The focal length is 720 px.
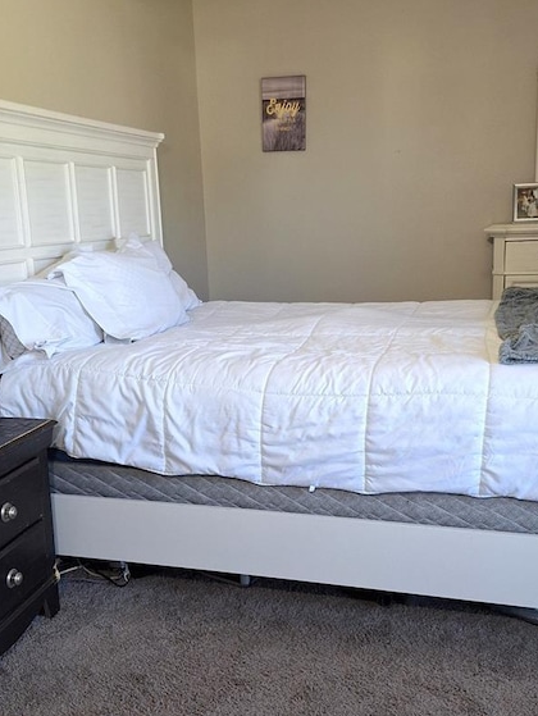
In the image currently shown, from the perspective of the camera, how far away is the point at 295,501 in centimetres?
194

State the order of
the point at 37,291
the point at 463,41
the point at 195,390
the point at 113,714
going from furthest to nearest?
1. the point at 463,41
2. the point at 37,291
3. the point at 195,390
4. the point at 113,714

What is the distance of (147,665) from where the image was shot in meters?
1.84

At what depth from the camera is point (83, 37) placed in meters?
3.06

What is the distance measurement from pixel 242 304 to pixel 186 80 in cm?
159

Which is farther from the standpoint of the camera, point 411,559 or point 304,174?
point 304,174

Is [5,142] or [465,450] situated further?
[5,142]

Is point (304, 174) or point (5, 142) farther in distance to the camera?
point (304, 174)

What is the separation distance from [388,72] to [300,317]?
192 cm

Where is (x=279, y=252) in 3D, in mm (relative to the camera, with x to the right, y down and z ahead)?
(64, -638, 4364)

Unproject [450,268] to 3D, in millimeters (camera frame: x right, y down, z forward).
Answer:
(1028, -509, 4109)

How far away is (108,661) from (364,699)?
0.67m

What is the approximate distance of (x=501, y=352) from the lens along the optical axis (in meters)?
1.87

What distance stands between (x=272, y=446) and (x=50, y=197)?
4.62 feet

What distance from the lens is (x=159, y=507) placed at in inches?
80.7

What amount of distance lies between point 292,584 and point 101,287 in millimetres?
1206

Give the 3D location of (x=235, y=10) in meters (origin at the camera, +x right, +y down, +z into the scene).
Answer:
(-0.20, -2.00, 4.14)

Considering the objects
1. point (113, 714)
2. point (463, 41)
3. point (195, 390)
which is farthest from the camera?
point (463, 41)

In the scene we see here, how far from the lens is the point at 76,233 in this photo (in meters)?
2.85

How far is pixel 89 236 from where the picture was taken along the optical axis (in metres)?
2.94

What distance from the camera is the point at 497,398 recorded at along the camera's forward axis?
1.77 m

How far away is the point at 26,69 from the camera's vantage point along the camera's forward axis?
268 cm

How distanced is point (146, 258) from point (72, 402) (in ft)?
3.37
